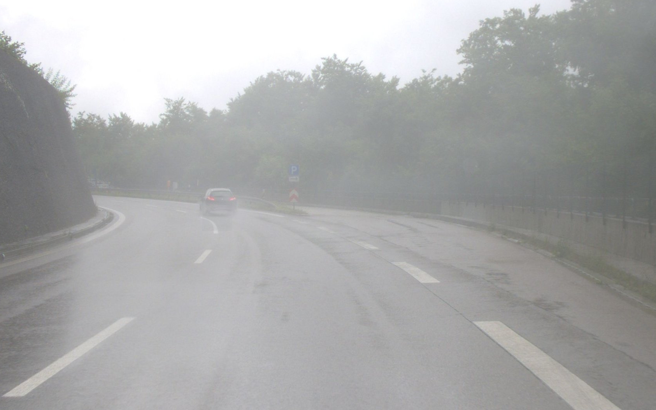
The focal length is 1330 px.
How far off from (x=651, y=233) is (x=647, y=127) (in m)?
32.2

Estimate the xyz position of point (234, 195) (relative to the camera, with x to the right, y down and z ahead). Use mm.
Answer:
(-5113, -493, 72706)

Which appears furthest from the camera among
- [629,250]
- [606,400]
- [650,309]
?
[629,250]

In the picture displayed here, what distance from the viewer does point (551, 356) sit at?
461 inches

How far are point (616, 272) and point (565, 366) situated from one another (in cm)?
1175

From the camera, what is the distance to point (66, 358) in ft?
38.3

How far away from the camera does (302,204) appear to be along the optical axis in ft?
242

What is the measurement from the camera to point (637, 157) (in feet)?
175

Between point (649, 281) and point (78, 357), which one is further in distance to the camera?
point (649, 281)

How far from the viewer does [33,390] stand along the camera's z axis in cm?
983

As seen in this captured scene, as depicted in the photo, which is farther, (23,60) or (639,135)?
(639,135)

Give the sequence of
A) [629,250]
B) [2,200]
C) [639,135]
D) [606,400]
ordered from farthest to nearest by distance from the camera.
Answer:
[639,135], [2,200], [629,250], [606,400]

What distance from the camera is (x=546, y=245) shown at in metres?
34.1

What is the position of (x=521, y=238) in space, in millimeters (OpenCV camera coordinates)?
(5860, 1016, 40408)

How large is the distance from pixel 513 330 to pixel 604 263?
1021 cm

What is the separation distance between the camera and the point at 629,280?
20405 millimetres

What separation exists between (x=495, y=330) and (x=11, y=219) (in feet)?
77.9

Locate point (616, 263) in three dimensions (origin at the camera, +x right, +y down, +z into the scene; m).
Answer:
(4.91, 0.99, 22.70)

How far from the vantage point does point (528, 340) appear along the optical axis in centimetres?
1276

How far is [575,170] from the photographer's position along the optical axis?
2177 inches

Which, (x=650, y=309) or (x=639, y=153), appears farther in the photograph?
(x=639, y=153)

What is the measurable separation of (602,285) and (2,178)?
20.3 m

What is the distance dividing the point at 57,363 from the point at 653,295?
31.7ft
